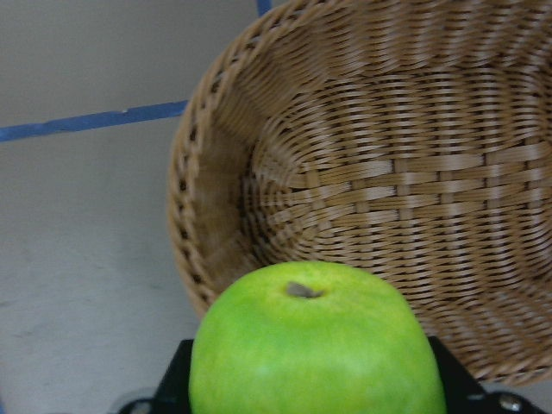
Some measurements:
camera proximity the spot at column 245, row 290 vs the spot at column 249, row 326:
the spot at column 249, row 326
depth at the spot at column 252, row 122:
10 inches
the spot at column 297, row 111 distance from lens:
11 inches
